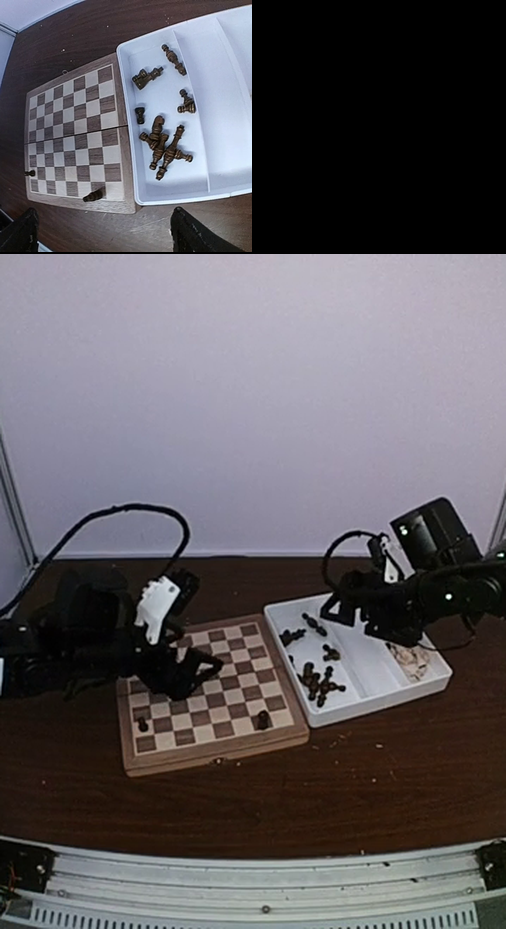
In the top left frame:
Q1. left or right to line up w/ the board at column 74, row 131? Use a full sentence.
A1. Relative to the gripper, the board at column 74, row 131 is on the left.

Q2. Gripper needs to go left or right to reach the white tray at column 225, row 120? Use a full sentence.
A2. For alignment with the white tray at column 225, row 120, the direction of travel is right.

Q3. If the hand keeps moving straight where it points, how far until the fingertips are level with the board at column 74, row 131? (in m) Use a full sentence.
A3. The fingertips would come level with the board at column 74, row 131 after a forward move of 0.245 m.

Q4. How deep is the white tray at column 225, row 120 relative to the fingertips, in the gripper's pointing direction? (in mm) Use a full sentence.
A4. Projected onto the approach axis, the distance from the fingertips to the white tray at column 225, row 120 comes to 142 mm.

